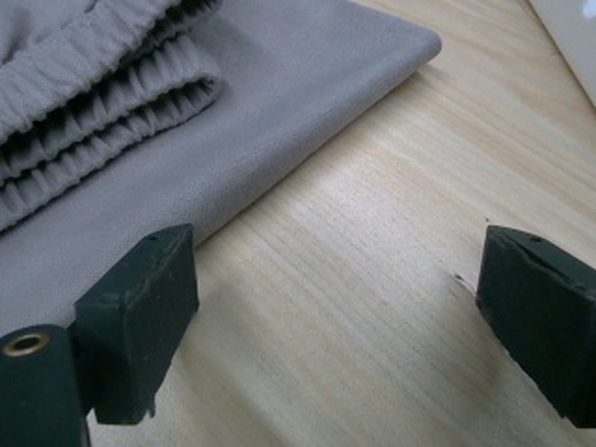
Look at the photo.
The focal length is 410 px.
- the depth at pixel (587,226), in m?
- 0.115 metres
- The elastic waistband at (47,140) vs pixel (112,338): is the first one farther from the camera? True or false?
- true
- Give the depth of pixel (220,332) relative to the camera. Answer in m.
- 0.101 metres
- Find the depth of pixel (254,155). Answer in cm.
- 9.8 centimetres
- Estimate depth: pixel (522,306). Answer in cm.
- 7.6 centimetres
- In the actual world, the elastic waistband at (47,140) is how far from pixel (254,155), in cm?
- 6.0 centimetres
